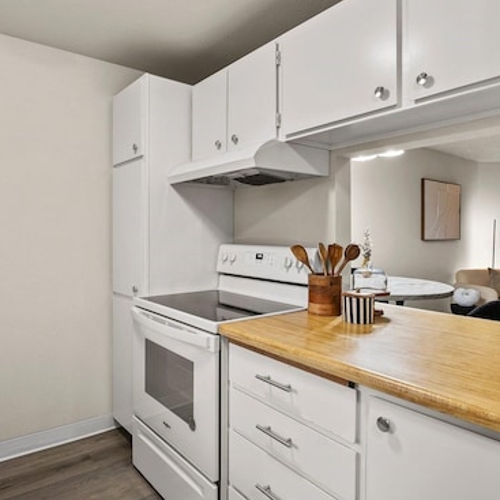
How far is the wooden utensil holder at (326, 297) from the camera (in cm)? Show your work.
Opposite edges: (323, 274), (323, 316)
Physical size parallel to the image plane ≈ 17.5 cm
Size in pixels = 316 - 274 = 42 px
Focal length ≈ 410 px
Depth = focal length · physical size / size in pixels = 410 · 17.5 / 42 = 170.8 cm
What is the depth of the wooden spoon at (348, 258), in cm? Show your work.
Opposite edges: (337, 270), (360, 250)
Physical size parallel to the image plane ≈ 12.9 cm
Size in pixels = √((360 - 337)² + (270 - 250)²) = 30 px
Depth = focal length · physical size / size in pixels = 410 · 12.9 / 30 = 176.3 cm
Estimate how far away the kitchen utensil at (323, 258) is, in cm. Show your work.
Opposite edges: (321, 242), (327, 275)
Physical size parallel to the image plane ≈ 14.2 cm
Size in pixels = √((327 - 321)² + (275 - 242)²) = 34 px
Depth = focal length · physical size / size in pixels = 410 · 14.2 / 34 = 171.2 cm
